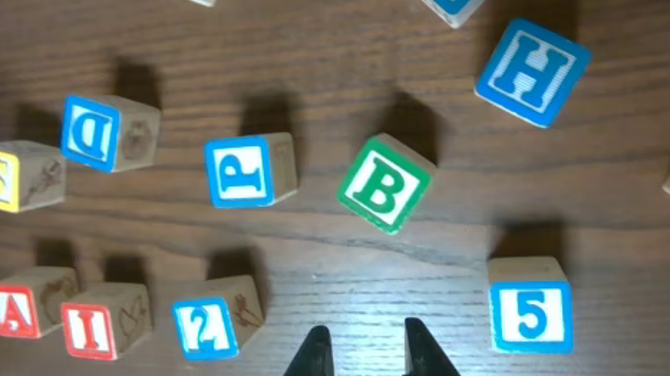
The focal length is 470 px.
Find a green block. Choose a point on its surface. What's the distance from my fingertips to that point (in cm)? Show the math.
Where the fingertips would meet: at (353, 361), depth ≈ 9.5 cm
Green block: at (389, 178), depth ≈ 18.6 cm
Forward = object depth − fingertip depth = 18.6 − 9.5 = 9.1 cm
Right of the fingertips ≈ 1.4 cm
Down from the fingertips ≈ -4.0 cm
Straight-line distance = √(forward² + right² + down²) = √(9.1² + 1.4² + (-4.0)²) = 10.0 cm
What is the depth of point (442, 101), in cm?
20.5
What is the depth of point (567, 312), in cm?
17.8
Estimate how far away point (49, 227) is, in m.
0.269
